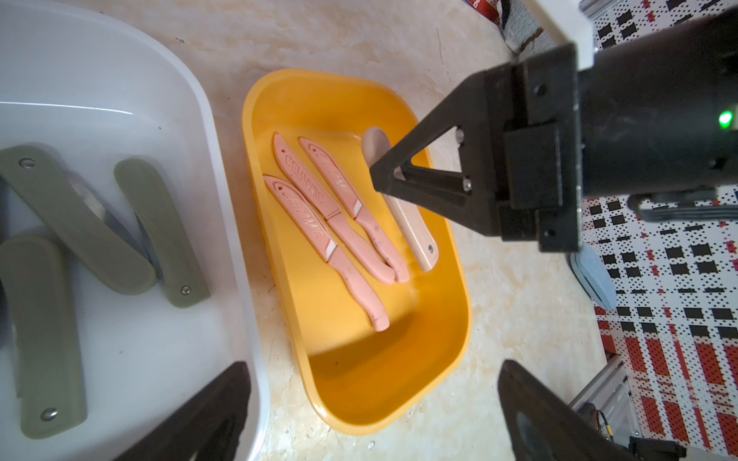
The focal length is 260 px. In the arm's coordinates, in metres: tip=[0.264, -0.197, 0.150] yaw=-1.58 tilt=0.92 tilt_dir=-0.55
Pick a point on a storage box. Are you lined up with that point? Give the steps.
Storage box: pixel (358, 359)
Going straight down, the gripper lands at: (302, 349)
Offset right in the picture ≈ 0.076 m
Offset up in the picture ≈ -0.020 m
Picture right, in the arm's axes = (cos(yaw), sin(yaw)) = (cos(-1.58), sin(-1.58)) = (-0.009, -1.000)
Picture up, in the arm's axes = (-sin(yaw), cos(yaw)) = (1.000, -0.009)
Move = offset right × picture right + offset up × picture up = 0.076 × (-0.009, -1.000) + (-0.020) × (1.000, -0.009) = (-0.021, -0.076) m
Goal = tip + move = (0.264, -0.197) + (-0.021, -0.076) = (0.243, -0.273) m
Distance to move = √((-0.021)² + (-0.076)²) = 0.079 m
Lined up (within 0.02 m)? 0.079 ≥ 0.02, so no
